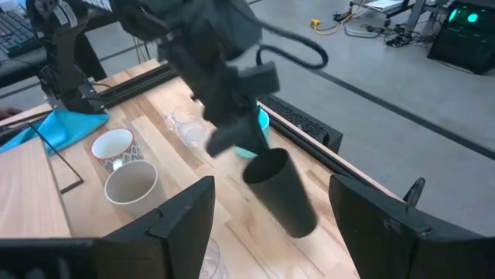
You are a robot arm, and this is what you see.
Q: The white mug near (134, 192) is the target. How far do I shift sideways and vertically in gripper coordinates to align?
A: 21.6 cm to the left / 19.1 cm down
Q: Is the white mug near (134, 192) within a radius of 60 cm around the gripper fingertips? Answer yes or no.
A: yes
